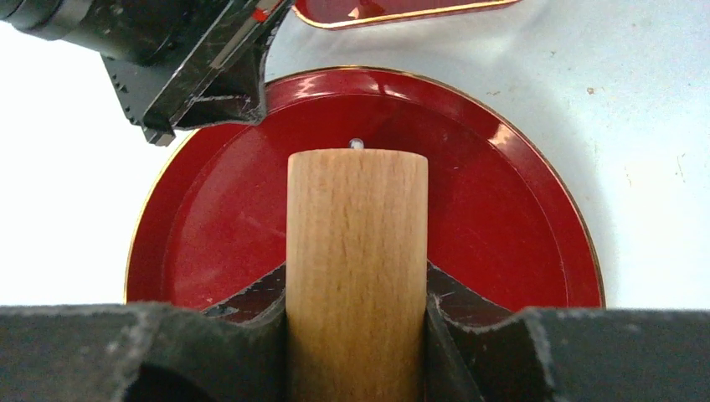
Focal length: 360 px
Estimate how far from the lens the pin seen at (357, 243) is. 2.8 inches
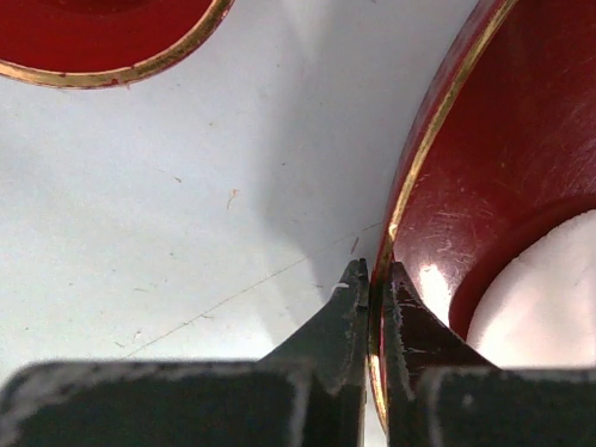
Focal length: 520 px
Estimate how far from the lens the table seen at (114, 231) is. 5.4 inches
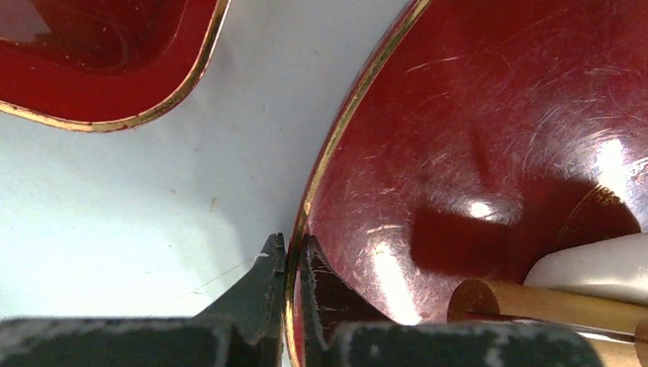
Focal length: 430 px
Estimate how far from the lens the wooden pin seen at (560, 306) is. 5.7 inches
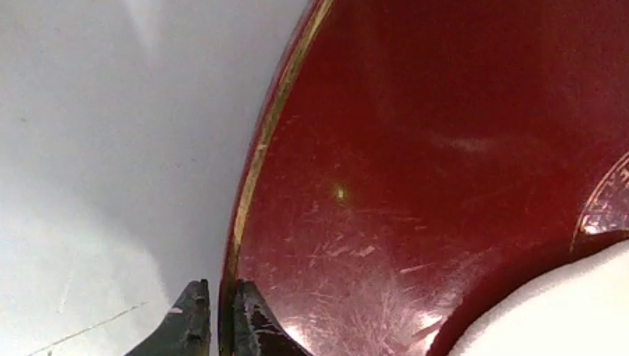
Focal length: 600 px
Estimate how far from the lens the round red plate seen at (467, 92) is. 6.2 inches
